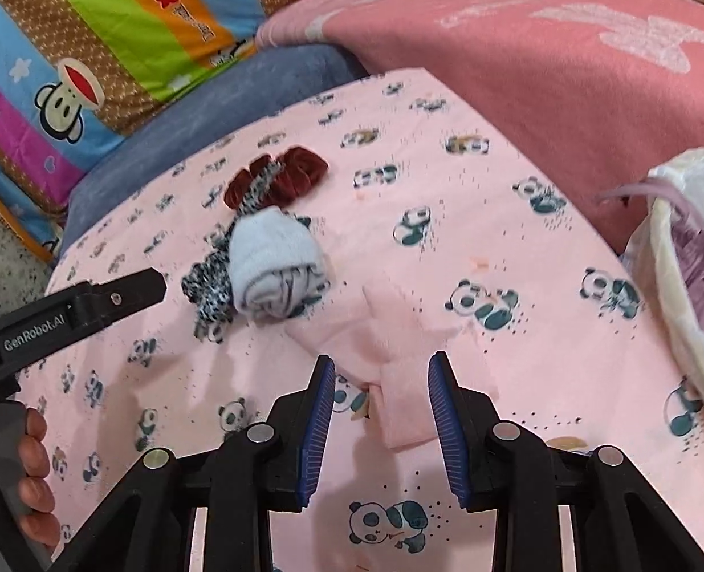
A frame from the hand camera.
How distant is point [300, 566] from point [159, 267]? Answer in mm. Tell me briefly.
=> About 267 mm apart.
If I'm looking through this camera, how far away is point [159, 267]? Answer in mm. Tell me briefly.
=> The camera is 290 mm from point [159, 267].
Can you tell how far point [192, 197] is from the camera? Answer in mm. Tell me briefly.
=> About 344 mm from the camera.
Is point [330, 255] or is point [245, 105] the farther one from the camera? Tell me briefly.
=> Point [245, 105] is deeper.
how much further is point [542, 133] than point [300, 566] from the cam
Answer in mm. Tell me briefly.
=> Estimated 204 mm.
Say the depth of point [573, 143]. Answer in mm. Tell me briefly.
=> 297 mm from the camera.
What's the as-the-crow-flies distance from point [573, 143] to point [245, 105]? Answer in mm. Tell me briefly.
=> Around 541 mm, point to point.
